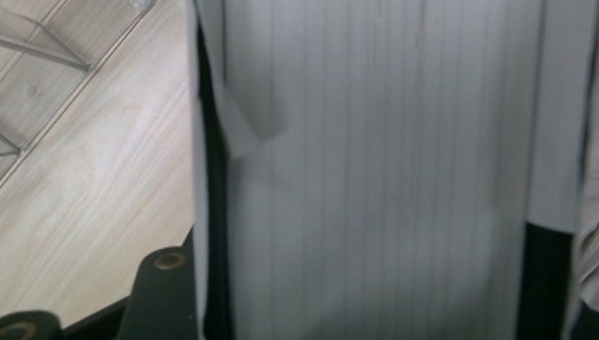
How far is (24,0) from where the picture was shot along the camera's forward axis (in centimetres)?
24.7

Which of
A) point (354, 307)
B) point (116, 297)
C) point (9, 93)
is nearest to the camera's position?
point (354, 307)

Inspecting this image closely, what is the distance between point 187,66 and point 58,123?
105mm

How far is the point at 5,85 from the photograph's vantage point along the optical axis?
253 mm

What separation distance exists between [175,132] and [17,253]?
0.512 feet

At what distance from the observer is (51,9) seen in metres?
0.25

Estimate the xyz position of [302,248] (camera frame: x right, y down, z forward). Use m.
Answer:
(0.000, 0.013, 0.060)

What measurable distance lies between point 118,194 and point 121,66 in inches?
3.76

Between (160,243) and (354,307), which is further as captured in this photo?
(160,243)

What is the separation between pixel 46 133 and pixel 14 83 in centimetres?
4.1

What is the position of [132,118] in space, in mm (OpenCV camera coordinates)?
(-125, -38, 268)

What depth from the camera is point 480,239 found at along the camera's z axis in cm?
6.0

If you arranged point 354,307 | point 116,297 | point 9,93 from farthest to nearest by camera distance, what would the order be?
point 116,297 → point 9,93 → point 354,307

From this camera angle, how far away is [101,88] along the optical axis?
26.2 cm

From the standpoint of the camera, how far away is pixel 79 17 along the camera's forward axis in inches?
9.94

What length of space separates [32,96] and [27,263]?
12.9 cm

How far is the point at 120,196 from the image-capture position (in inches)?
10.85

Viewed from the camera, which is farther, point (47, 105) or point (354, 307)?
point (47, 105)

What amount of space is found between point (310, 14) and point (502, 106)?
0.03 meters

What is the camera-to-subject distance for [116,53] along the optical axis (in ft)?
0.85

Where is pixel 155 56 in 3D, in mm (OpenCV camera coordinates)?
(-105, -83, 263)

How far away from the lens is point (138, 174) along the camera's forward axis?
0.901 ft

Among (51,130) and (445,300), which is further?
(51,130)
